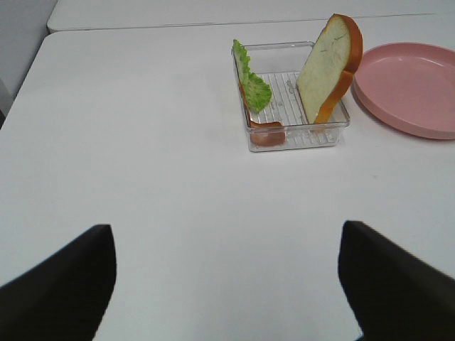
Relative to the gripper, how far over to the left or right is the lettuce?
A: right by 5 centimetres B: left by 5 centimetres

A

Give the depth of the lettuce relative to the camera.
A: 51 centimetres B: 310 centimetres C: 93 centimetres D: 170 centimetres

A

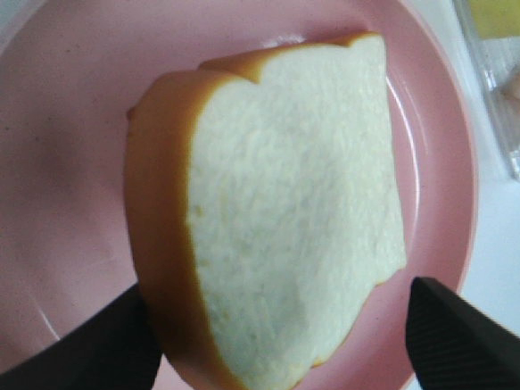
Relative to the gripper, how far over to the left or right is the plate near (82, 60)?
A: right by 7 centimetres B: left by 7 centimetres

B

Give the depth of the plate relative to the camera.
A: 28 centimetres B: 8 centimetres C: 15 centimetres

C

